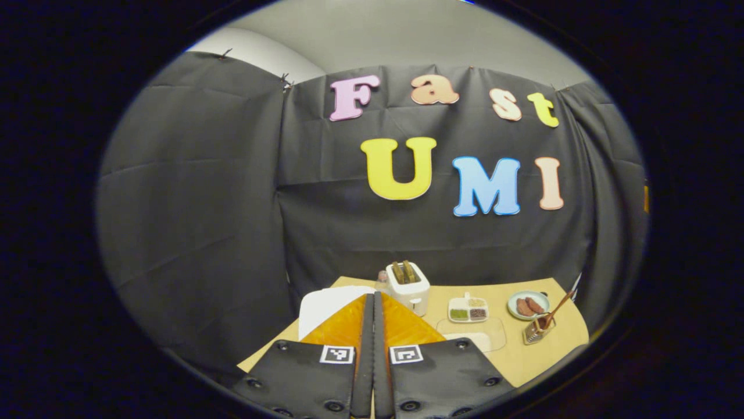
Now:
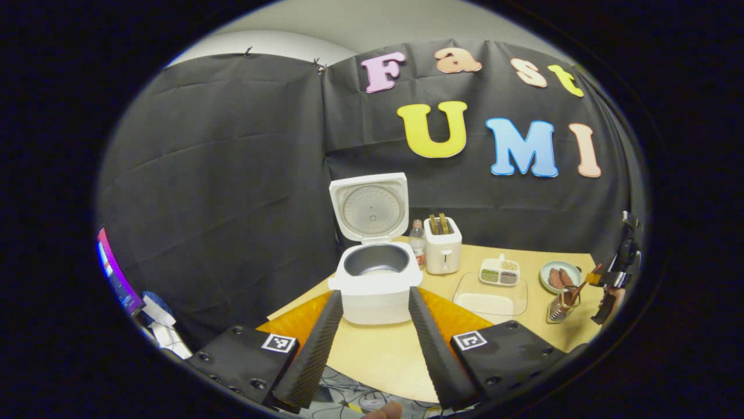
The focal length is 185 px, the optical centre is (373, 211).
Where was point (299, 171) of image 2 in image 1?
[247, 206]
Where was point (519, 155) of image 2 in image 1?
[482, 194]
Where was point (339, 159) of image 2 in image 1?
[291, 194]
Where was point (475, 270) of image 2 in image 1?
[444, 312]
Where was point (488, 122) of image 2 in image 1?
[455, 161]
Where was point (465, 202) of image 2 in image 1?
[426, 244]
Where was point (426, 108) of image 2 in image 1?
[393, 144]
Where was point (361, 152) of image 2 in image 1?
[316, 188]
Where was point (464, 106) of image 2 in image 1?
[433, 143]
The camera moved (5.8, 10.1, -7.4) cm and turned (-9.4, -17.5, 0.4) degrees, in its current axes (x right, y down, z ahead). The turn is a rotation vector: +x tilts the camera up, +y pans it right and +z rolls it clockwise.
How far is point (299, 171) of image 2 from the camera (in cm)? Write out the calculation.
Match in image 1: (247, 206)
Lens distortion: too large to triangulate
Estimated depth ≈ 104.6 cm
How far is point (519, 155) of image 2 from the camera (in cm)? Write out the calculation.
Match in image 1: (482, 194)
Lens distortion: too large to triangulate
Estimated depth ≈ 64.9 cm
